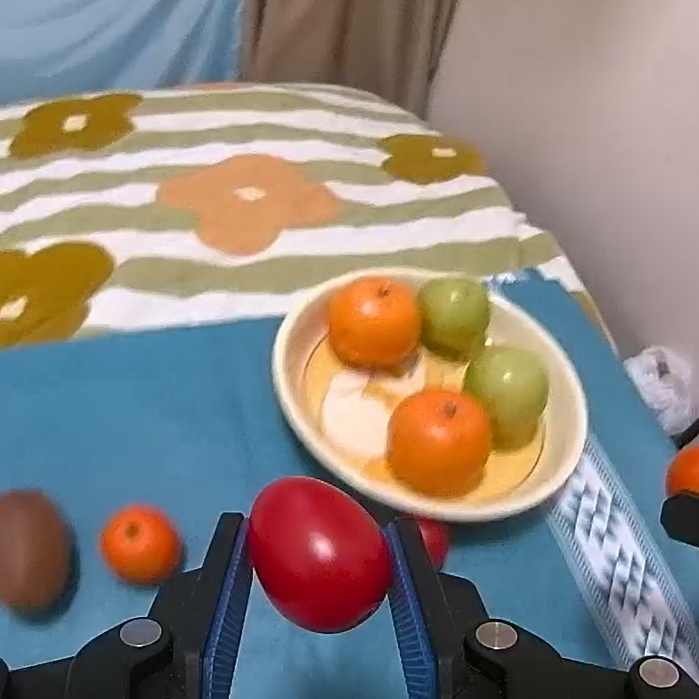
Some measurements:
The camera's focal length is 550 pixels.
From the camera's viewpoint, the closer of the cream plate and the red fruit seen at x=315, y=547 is the red fruit.
